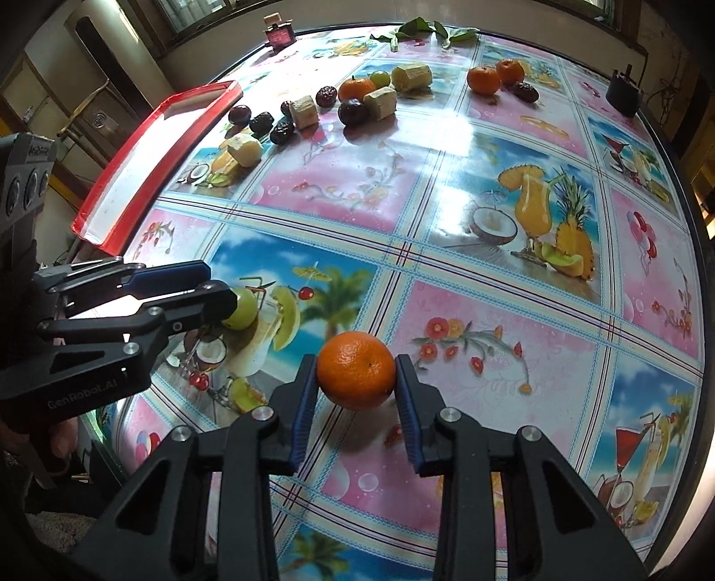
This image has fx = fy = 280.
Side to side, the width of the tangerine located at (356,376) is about 1.3 in.
